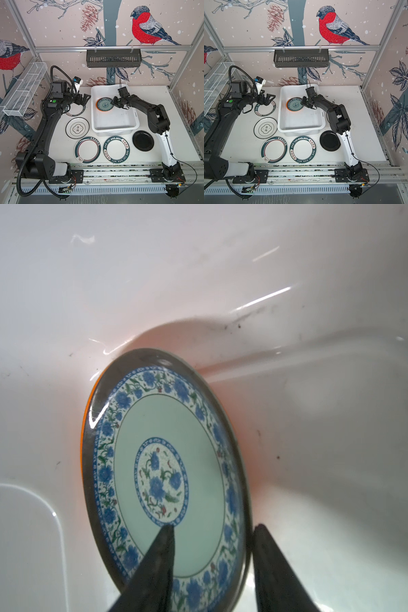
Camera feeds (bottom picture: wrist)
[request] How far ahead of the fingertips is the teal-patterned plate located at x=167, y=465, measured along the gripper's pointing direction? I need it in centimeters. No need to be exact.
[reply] 4
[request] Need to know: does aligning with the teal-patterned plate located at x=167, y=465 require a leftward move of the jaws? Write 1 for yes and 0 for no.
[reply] 1
